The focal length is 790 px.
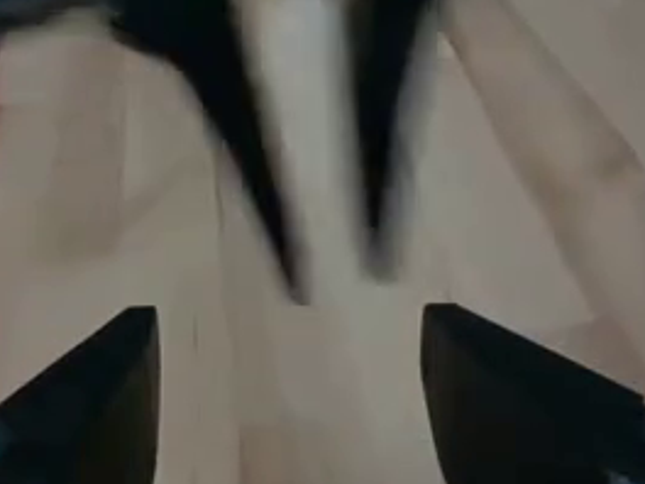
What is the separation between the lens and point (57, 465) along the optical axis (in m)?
0.06

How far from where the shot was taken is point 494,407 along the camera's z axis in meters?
0.09

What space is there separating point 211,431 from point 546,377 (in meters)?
0.21

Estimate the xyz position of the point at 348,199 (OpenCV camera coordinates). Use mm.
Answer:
(10, -20, 363)

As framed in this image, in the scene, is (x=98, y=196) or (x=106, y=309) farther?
(x=98, y=196)

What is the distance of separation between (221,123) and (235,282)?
0.17 m

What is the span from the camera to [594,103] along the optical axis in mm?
394

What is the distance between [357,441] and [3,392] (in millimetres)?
140

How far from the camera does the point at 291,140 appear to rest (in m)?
0.40

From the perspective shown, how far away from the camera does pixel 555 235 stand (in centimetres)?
33.5

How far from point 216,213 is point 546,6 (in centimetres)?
23.6

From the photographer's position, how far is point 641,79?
0.41 meters

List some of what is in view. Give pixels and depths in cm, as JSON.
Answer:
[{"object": "planks", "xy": [69, 248], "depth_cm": 35.7}]

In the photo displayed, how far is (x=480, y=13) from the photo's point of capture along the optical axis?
468 millimetres

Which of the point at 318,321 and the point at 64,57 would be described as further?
the point at 64,57

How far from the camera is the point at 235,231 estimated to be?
0.35m

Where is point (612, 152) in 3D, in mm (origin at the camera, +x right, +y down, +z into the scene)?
(125, -40, 368)

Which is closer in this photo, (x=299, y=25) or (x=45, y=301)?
(x=45, y=301)
